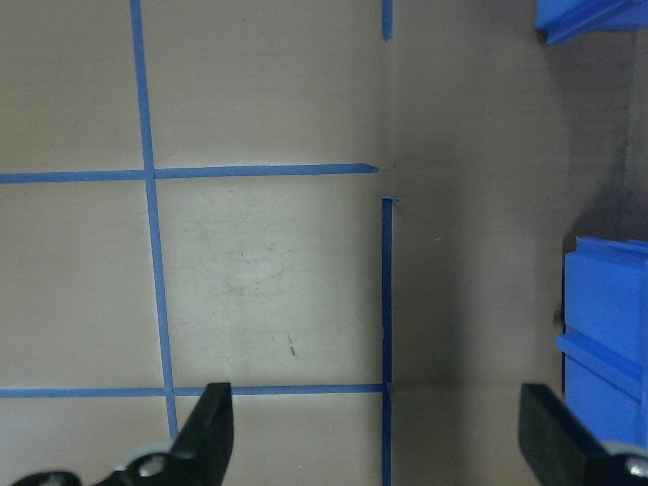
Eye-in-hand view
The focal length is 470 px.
Camera distance of the surface at [57, 219]?
Answer:
458mm
Depth estimate for the surface at [39, 96], please.
Answer:
437mm
Estimate the distance that separates the surface at [39, 96] and the surface at [624, 212].
Answer:
563mm
Estimate the distance from the camera to the surface at [86, 130].
Answer:
442mm
Tell me the distance from the viewpoint to the surface at [314, 301].
Answer:
469mm
